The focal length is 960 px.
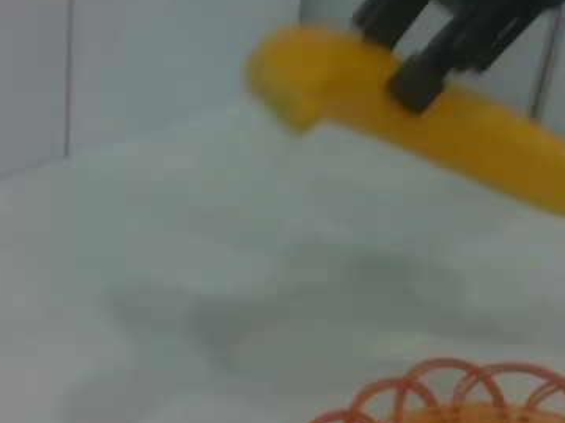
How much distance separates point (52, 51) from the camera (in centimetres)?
70.5

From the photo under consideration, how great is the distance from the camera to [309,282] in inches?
23.41

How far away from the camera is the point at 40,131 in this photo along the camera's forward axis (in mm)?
718

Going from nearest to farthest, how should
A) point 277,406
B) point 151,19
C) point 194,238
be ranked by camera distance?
point 277,406 < point 194,238 < point 151,19

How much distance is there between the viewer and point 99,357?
0.48 m

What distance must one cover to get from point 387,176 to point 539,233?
142mm

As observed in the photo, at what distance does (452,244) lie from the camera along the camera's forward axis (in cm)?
68.4

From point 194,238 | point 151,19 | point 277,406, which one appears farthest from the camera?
point 151,19

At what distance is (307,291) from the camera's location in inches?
22.91

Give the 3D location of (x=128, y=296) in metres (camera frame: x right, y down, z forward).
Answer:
(-0.089, 0.049, 0.547)

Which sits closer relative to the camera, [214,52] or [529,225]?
[529,225]

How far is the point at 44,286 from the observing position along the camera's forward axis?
544mm

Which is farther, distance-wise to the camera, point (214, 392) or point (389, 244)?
point (389, 244)

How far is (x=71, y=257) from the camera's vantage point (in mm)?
586

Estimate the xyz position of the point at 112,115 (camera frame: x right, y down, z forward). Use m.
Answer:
(-0.141, -0.080, 0.792)

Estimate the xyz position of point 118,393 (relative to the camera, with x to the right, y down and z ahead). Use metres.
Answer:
(-0.078, 0.087, 0.449)

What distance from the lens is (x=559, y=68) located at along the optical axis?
96.8 cm

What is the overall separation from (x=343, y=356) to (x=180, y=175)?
0.29 metres

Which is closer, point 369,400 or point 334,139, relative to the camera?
point 369,400

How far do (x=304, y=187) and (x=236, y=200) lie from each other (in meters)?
0.07

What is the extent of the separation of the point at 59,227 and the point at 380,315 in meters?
0.22

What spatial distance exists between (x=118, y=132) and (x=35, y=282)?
0.928 ft

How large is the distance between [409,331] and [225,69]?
457 millimetres
